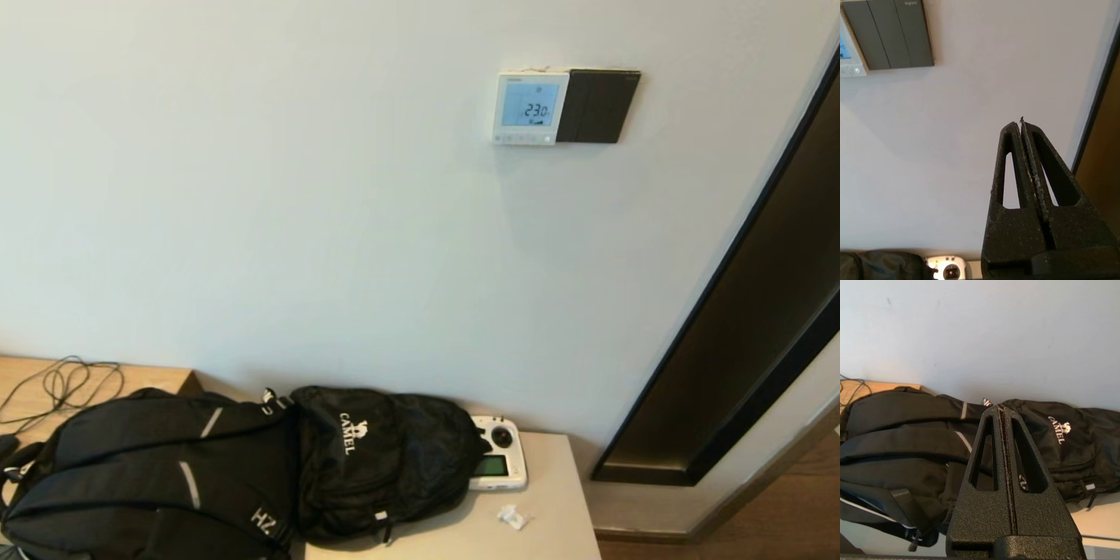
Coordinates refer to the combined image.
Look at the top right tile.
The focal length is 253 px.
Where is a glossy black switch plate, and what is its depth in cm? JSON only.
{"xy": [893, 32], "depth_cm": 32.9}
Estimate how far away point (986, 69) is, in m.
0.385
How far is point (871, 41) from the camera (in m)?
0.334
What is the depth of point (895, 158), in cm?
51.1
